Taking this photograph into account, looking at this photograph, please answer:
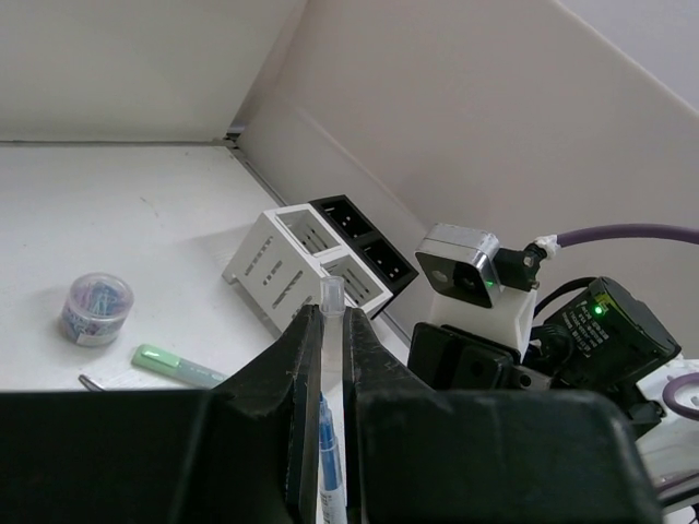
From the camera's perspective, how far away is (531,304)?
0.758 ft

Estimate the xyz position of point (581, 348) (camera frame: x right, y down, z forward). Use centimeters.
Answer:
(14.0, 4.9, 26.0)

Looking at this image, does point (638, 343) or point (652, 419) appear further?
point (652, 419)

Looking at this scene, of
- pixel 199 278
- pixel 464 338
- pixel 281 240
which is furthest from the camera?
pixel 199 278

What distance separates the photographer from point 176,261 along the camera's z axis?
1.931 feet

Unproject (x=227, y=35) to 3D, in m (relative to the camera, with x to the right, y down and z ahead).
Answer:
(-0.203, -0.379, 0.689)

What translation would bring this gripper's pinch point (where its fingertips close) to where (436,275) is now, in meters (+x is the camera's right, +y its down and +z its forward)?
(0.053, -0.012, 0.093)

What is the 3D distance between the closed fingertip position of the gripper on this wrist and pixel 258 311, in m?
0.486

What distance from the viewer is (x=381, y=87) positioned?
2.539ft

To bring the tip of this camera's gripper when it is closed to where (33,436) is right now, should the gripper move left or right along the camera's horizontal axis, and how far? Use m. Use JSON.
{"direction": "left", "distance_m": 0.018}

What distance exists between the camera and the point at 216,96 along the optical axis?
0.781 metres

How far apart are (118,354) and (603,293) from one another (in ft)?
1.490

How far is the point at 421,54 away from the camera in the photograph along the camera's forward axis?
0.719m

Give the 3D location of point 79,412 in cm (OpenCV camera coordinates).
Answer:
(-2.2, 1.1, 3.3)

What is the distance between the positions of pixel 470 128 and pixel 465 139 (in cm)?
1.9

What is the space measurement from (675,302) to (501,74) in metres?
0.437

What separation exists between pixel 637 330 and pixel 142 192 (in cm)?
63.9

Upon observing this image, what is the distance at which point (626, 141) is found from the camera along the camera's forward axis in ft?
2.003

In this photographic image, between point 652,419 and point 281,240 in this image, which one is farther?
point 281,240

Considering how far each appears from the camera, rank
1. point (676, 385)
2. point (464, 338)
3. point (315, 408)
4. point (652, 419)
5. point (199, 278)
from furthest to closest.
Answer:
point (199, 278), point (676, 385), point (652, 419), point (464, 338), point (315, 408)

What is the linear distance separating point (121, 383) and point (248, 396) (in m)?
0.434

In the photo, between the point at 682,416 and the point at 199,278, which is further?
the point at 199,278

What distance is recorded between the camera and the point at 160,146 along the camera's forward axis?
74.2cm

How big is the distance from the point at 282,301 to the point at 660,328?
1.388ft

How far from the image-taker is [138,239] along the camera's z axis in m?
0.574

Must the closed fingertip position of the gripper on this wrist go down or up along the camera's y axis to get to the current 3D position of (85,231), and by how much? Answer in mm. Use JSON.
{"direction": "up", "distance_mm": 62}

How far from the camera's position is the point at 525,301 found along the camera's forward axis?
9.02 inches
